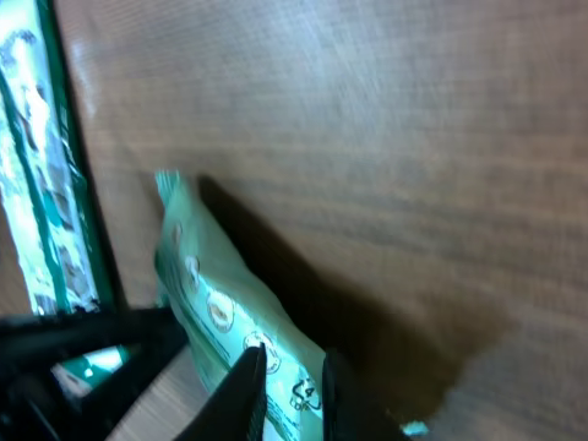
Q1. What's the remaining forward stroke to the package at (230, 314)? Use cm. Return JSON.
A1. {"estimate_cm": 3.2}

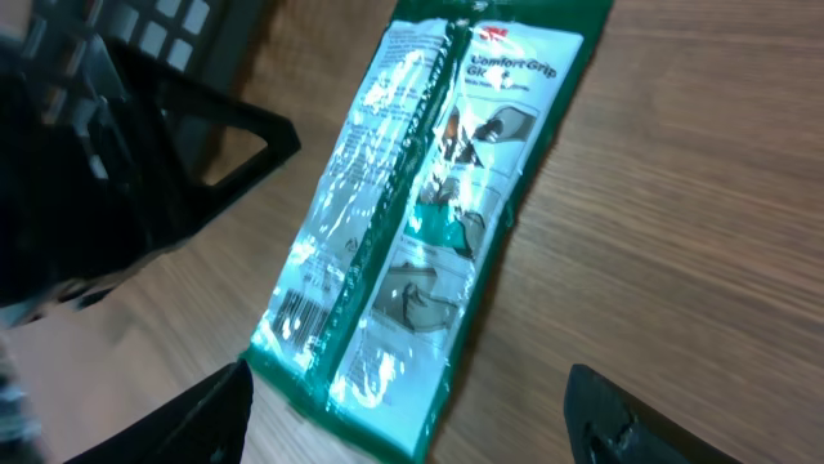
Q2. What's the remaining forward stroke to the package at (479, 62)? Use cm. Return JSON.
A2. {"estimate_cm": 18.3}

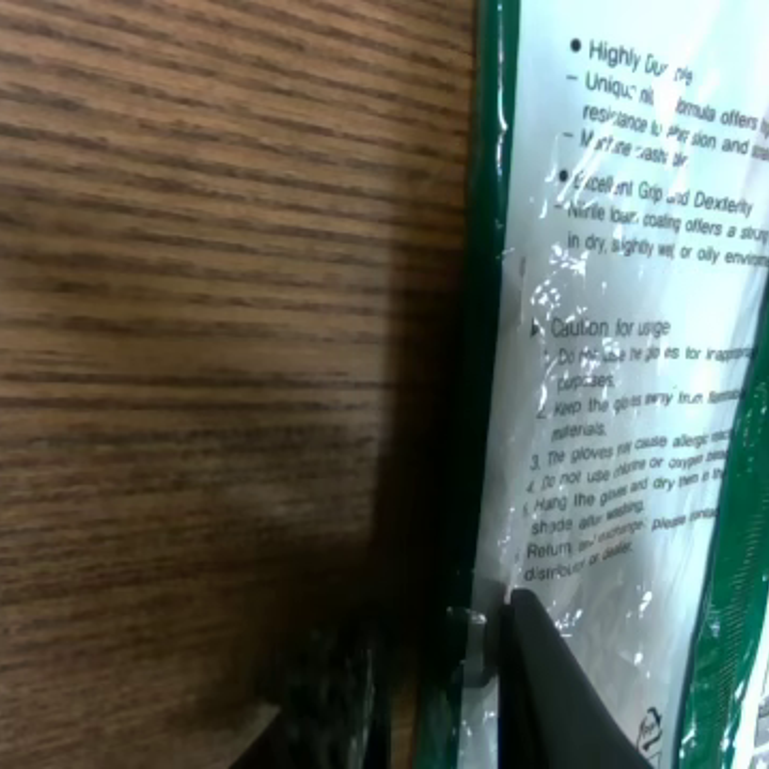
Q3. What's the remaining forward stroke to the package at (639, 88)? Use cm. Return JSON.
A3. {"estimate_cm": 3.4}

